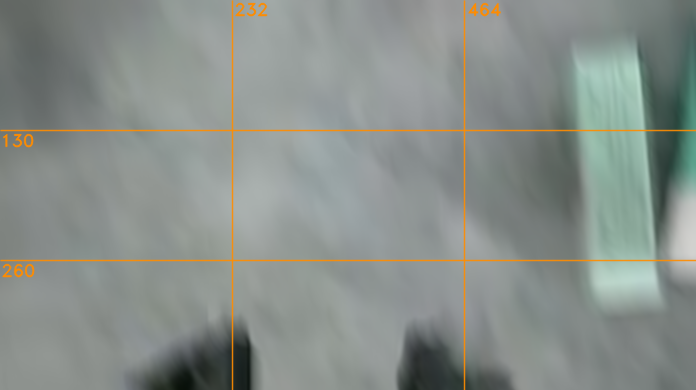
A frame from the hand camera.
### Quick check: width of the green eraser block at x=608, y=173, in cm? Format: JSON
{"value_cm": 1.8}

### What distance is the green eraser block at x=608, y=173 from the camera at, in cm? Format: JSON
{"value_cm": 23.7}

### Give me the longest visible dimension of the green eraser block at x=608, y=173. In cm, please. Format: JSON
{"value_cm": 6.3}

